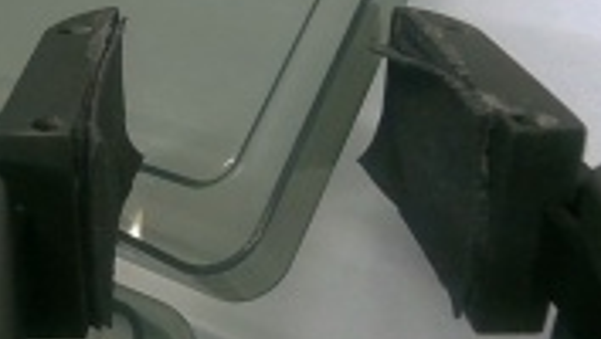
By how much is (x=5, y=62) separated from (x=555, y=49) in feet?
0.387

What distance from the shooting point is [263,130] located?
118 mm

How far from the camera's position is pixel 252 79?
0.131 meters

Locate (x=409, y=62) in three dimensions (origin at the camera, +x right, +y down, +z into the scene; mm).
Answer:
(13, -13, 93)

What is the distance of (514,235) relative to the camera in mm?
77

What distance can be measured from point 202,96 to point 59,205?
66 mm

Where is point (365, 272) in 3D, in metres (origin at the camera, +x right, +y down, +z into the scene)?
(0.009, 0.016, 0.119)

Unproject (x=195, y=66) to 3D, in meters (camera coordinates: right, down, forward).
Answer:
(-0.021, -0.020, 0.141)

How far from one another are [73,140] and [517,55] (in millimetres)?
82

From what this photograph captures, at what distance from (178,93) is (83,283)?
0.223ft

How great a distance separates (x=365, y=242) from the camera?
12.1cm

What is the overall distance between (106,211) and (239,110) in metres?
0.048

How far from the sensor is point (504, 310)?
8.2 cm

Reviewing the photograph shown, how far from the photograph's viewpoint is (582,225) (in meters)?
0.073

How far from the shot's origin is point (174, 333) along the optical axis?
73 millimetres

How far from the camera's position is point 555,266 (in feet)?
0.253

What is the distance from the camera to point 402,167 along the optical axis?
0.099 meters
